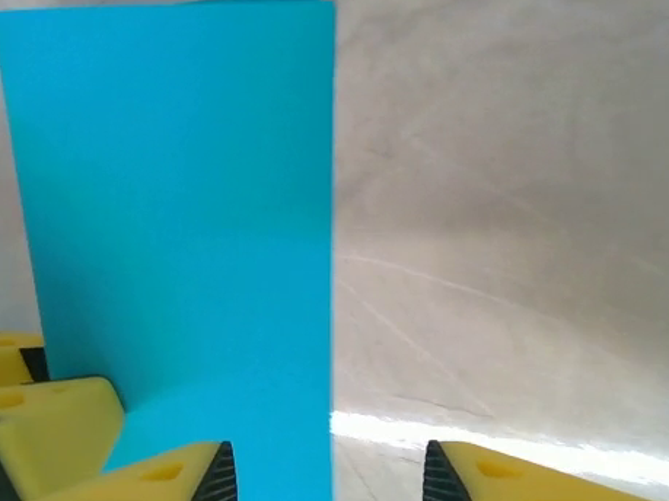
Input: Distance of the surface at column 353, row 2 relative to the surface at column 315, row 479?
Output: 12 centimetres
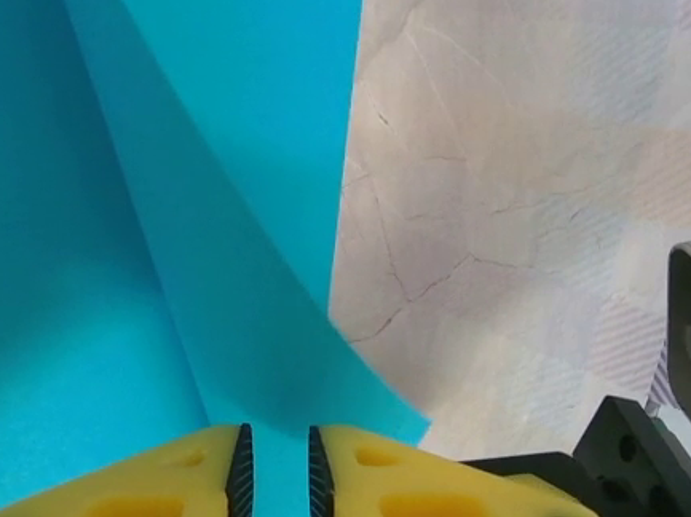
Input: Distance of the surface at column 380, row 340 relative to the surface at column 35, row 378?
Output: 11 centimetres
